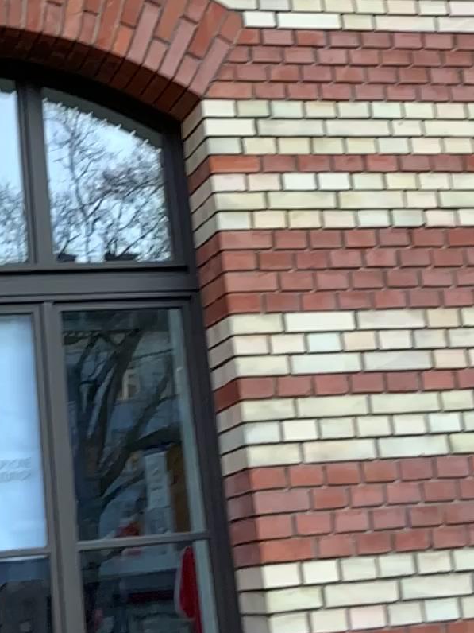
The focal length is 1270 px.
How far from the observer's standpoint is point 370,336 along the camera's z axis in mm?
4378

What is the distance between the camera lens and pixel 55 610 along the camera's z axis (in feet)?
13.4

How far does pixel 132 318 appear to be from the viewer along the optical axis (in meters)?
4.39

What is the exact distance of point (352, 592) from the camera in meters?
4.16

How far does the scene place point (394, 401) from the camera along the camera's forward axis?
4346 mm

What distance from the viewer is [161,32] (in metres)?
4.39

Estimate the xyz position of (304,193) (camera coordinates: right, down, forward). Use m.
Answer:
(0.24, -0.42, 4.41)

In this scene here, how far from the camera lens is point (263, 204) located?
435 centimetres

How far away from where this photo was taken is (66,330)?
169 inches

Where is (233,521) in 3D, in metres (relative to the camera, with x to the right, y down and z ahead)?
(-0.02, 0.65, 4.23)

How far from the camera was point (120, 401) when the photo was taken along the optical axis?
14.3 feet
